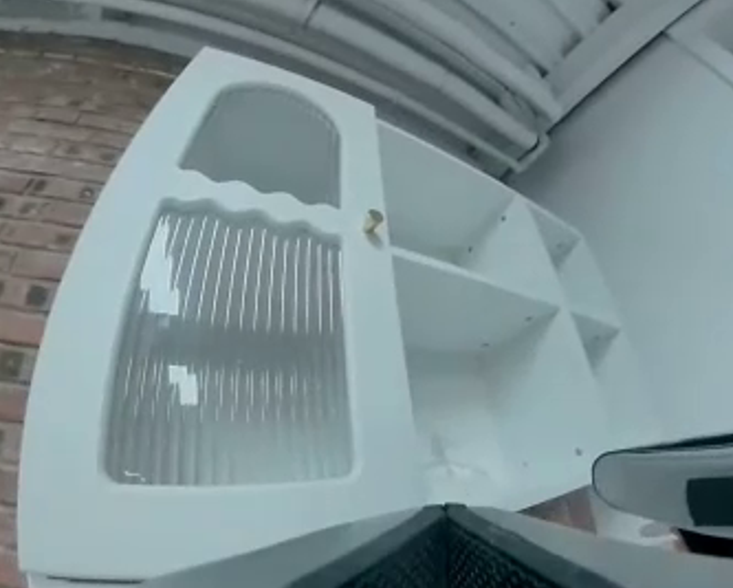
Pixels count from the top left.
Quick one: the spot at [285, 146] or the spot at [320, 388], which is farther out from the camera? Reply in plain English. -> Of the spot at [320, 388] and the spot at [285, 146], the one with the larger depth is the spot at [285, 146].
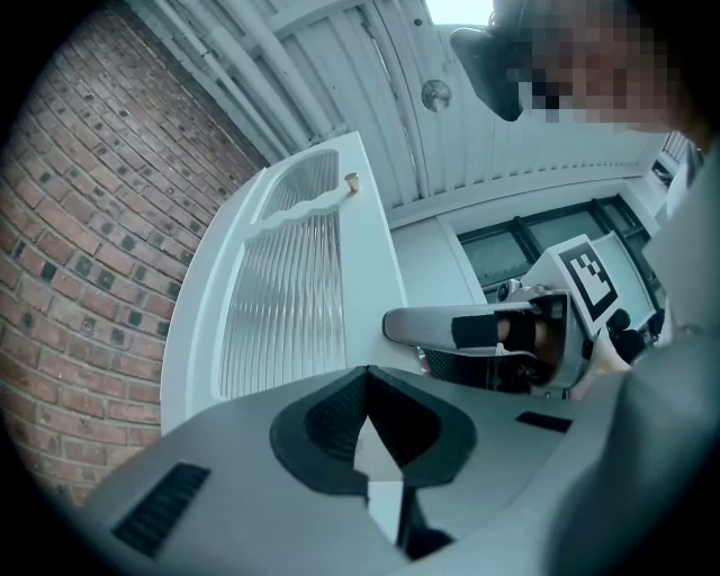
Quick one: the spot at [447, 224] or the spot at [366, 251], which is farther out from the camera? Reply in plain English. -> Of the spot at [366, 251] and the spot at [447, 224], the one with the larger depth is the spot at [447, 224].
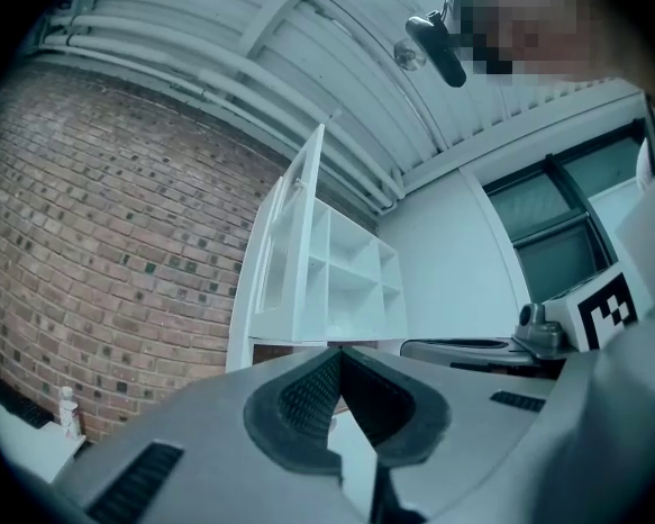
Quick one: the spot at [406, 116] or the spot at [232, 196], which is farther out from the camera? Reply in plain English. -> Of the spot at [232, 196] and the spot at [406, 116], the one with the larger depth is the spot at [406, 116].
